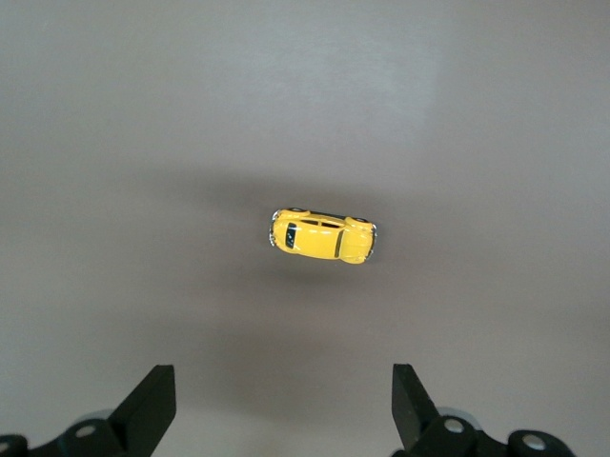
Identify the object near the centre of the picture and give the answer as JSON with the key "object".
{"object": "toy car"}
Depth of the car at x=321, y=236 from the viewer?
Approximately 36.9 cm.
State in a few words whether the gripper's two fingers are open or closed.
Open, spread apart
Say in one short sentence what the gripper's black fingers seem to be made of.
They seem to be made of black plastic or dark-coated metal.
Taking depth into account, what's the distance between the spot at pixel x=410, y=29 and the car at x=321, y=236?
Approximately 21.5 cm.
